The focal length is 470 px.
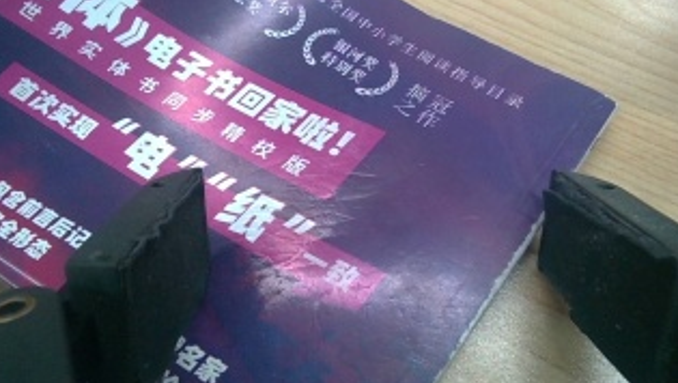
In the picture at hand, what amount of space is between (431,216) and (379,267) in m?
0.02

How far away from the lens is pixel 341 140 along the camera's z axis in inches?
4.51

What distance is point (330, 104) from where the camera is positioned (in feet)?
0.39

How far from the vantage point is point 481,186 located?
10.6cm

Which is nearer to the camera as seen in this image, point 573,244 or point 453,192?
point 573,244

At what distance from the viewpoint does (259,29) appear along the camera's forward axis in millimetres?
135

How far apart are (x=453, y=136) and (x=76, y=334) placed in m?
0.09

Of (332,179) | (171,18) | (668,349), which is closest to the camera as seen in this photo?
(668,349)

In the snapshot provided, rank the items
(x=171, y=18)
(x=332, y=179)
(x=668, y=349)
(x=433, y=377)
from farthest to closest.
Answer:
(x=171, y=18), (x=332, y=179), (x=433, y=377), (x=668, y=349)

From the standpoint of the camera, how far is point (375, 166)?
0.363ft

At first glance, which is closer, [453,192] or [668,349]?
[668,349]

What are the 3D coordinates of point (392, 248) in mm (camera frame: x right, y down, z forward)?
(11, 12, 101)

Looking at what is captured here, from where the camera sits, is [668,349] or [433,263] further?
[433,263]

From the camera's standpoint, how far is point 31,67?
0.13 meters

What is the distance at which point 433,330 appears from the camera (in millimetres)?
93

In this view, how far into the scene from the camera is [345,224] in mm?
104

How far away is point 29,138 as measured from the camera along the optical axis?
12.3 cm

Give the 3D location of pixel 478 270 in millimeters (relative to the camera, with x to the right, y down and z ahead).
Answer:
(29, 16, 98)

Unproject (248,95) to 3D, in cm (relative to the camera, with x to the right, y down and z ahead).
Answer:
(-2.4, -2.6, 12.4)

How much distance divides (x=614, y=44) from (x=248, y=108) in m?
0.11

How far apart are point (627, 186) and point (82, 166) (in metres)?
0.13

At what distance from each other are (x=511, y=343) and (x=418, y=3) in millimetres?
106
